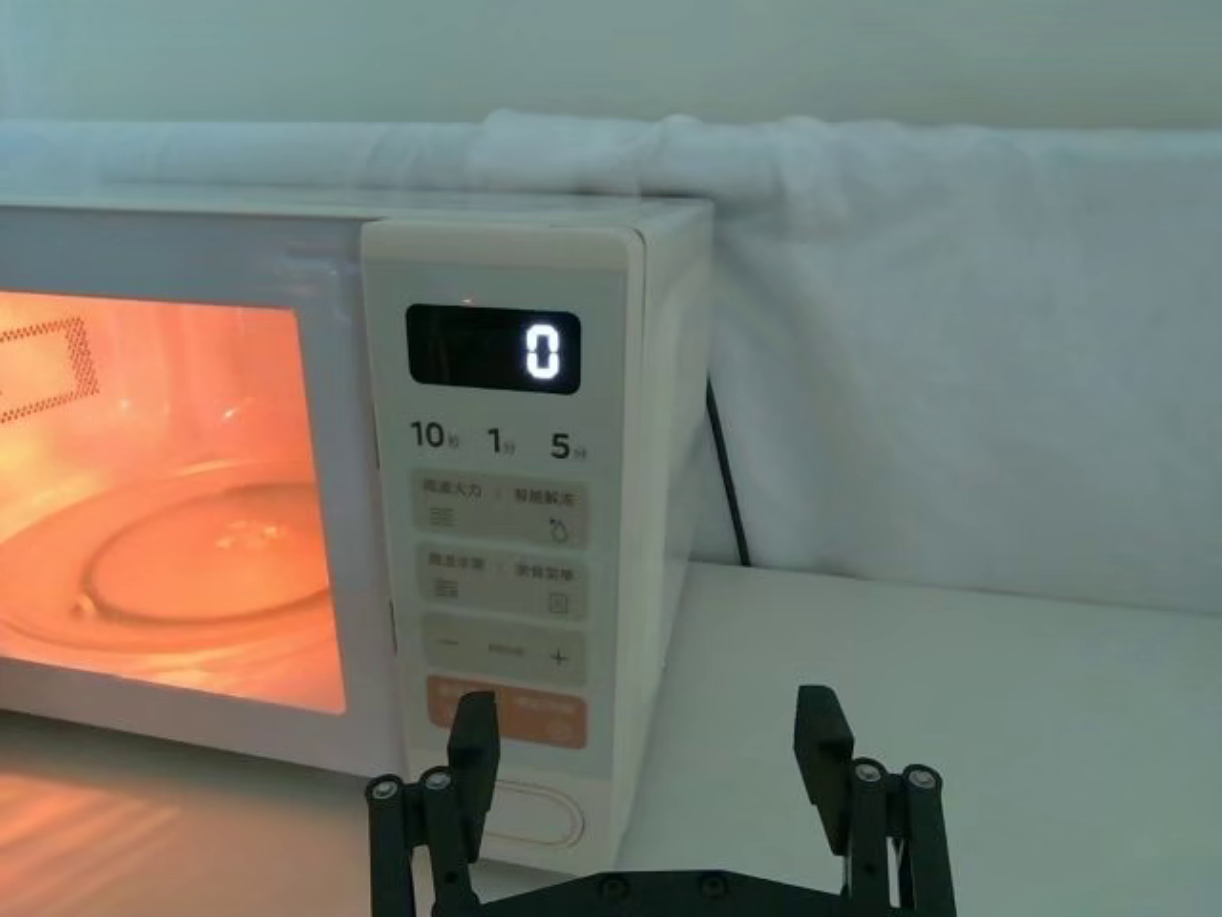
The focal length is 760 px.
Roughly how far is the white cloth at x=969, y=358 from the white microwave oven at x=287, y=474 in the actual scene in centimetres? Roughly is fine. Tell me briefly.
That's roughly 46 centimeters.

